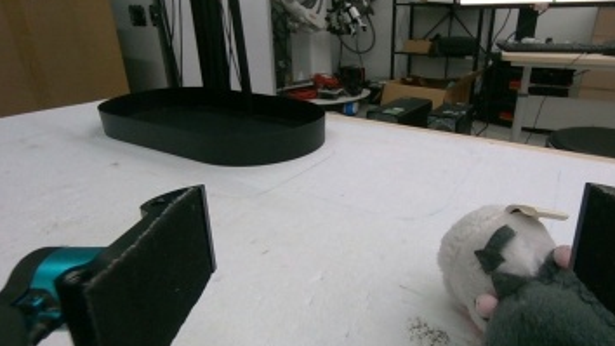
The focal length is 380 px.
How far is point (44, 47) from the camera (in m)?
1.465
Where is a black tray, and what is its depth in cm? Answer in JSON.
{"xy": [190, 119], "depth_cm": 49.6}
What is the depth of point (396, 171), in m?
0.343
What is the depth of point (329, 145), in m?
0.410
